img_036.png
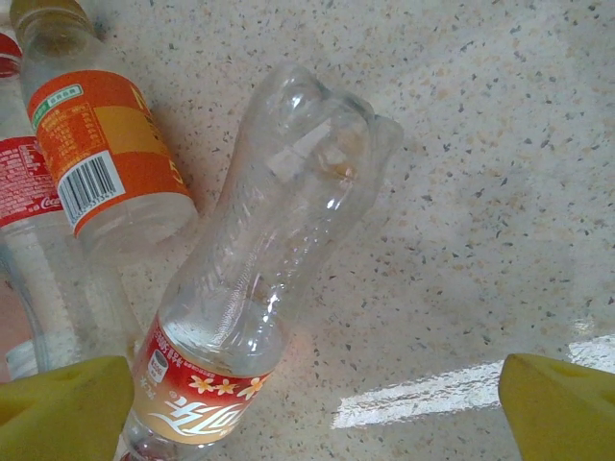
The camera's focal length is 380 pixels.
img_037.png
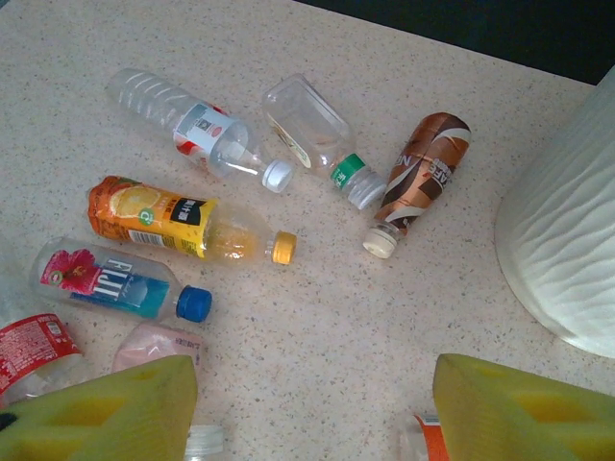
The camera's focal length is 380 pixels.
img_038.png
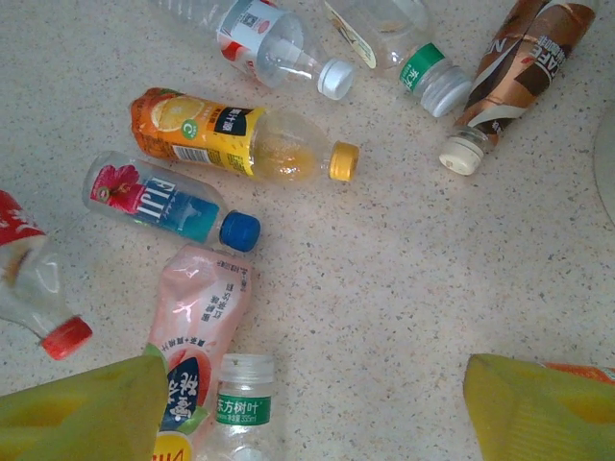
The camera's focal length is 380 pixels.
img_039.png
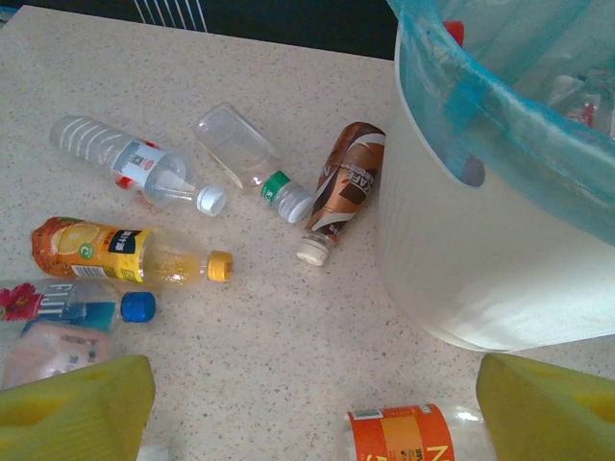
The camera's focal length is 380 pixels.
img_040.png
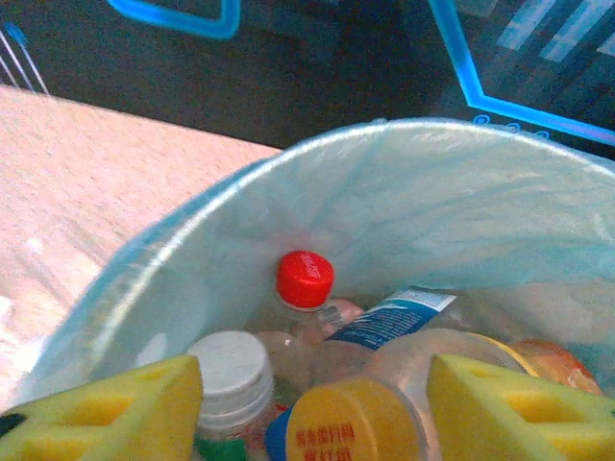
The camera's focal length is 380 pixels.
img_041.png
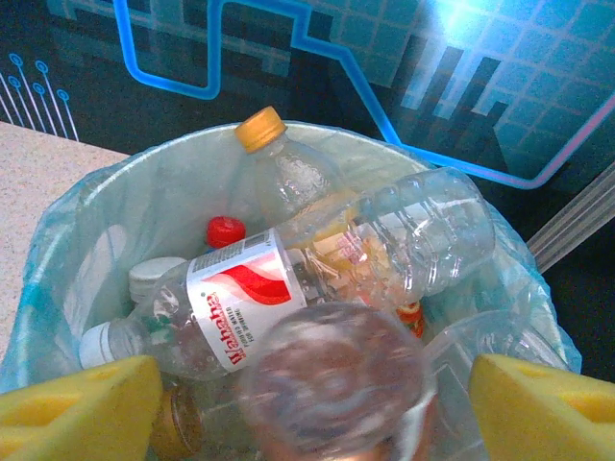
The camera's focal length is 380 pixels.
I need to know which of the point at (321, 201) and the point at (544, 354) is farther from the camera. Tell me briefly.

The point at (321, 201).

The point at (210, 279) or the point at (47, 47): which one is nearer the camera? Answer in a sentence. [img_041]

That would be the point at (210, 279).

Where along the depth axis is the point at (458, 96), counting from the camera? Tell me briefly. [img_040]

Roughly 15.7 inches from the viewpoint.

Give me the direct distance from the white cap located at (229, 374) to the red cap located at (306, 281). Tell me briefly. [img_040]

Roughly 2.3 inches.

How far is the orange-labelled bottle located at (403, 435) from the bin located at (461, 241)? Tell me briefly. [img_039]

Close to 6.9 inches.

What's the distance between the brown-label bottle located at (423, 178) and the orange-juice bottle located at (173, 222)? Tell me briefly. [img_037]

9.6 inches

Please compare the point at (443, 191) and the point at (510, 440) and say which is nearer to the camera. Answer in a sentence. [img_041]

The point at (510, 440) is closest.

